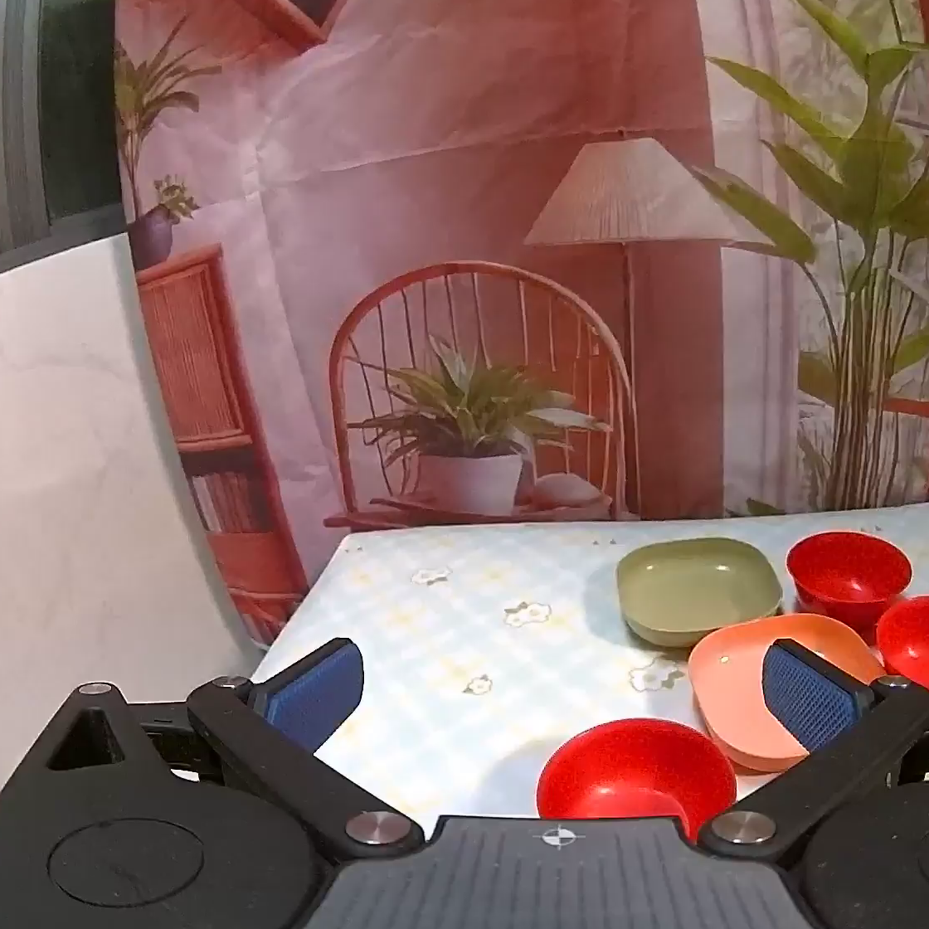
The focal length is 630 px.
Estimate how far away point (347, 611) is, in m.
0.577
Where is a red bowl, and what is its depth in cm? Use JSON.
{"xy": [625, 766], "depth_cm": 35.7}
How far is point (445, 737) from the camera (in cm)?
42.3
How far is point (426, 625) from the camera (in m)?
0.548
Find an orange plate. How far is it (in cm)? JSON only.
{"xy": [727, 661], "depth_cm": 44.2}
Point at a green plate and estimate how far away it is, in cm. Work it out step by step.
Location: (680, 590)
Endpoints: (619, 604), (777, 577)
Apparent span = √((777 − 619)² + (604 − 577)²) = 160 px
Physical span ≈ 14.0 cm
Distance from the camera = focal length × physical span / apparent span = 630 × 14.0 / 160 = 55.1 cm
